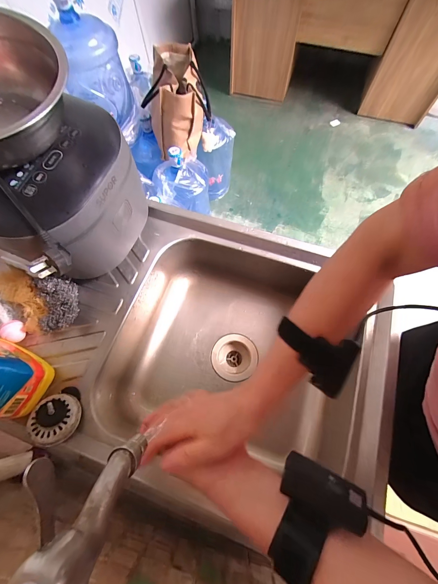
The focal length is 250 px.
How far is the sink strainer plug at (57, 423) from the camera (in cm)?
39.8
